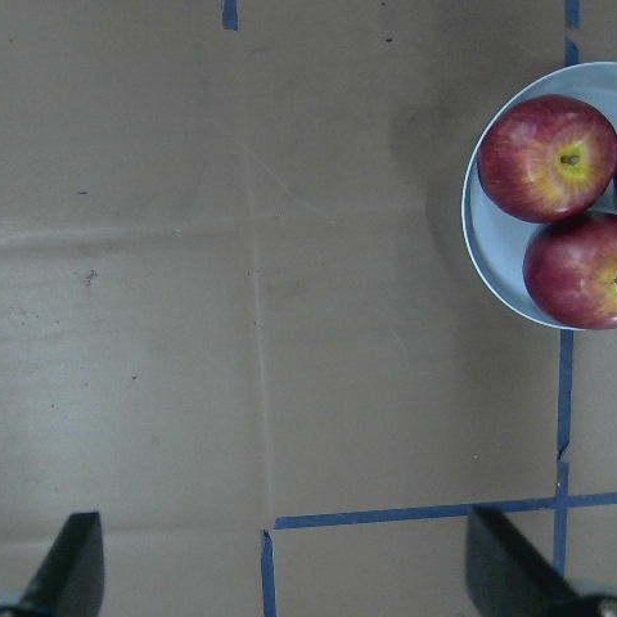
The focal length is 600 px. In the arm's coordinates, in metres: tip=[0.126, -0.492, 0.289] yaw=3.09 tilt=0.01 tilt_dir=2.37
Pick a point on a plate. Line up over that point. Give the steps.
Plate: at (612, 86)
Spot straight below the gripper: (251, 343)
Error right in the picture ≈ 0.249 m
Error up in the picture ≈ 0.175 m
Picture right, in the arm's axes = (cos(yaw), sin(yaw)) = (cos(3.09), sin(3.09)) = (-0.999, 0.052)
Picture up, in the arm's axes = (-sin(yaw), cos(yaw)) = (-0.052, -0.999)
Move = error right · picture right + error up · picture up = 0.249 · (-0.999, 0.052) + 0.175 · (-0.052, -0.999) = (-0.258, -0.162) m
Goal = tip + move = (0.126, -0.492) + (-0.258, -0.162) = (-0.132, -0.654) m
Length of the move = √((-0.258)² + (-0.162)²) = 0.305 m
Lined up before the move (within 0.02 m)? 0.305 ≥ 0.02, so no
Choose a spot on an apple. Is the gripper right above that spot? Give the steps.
Apple: at (546, 157)
Spot straight below the gripper: (251, 343)
Error right in the picture ≈ 0.176 m
Error up in the picture ≈ 0.122 m
Picture right, in the arm's axes = (cos(yaw), sin(yaw)) = (cos(3.09), sin(3.09)) = (-0.999, 0.052)
Picture up, in the arm's axes = (-sin(yaw), cos(yaw)) = (-0.052, -0.999)
Move = error right · picture right + error up · picture up = 0.176 · (-0.999, 0.052) + 0.122 · (-0.052, -0.999) = (-0.182, -0.113) m
Goal = tip + move = (0.126, -0.492) + (-0.182, -0.113) = (-0.056, -0.605) m
Length of the move = √((-0.182)² + (-0.113)²) = 0.214 m
Lined up (within 0.02 m)? 0.214 ≥ 0.02, so no
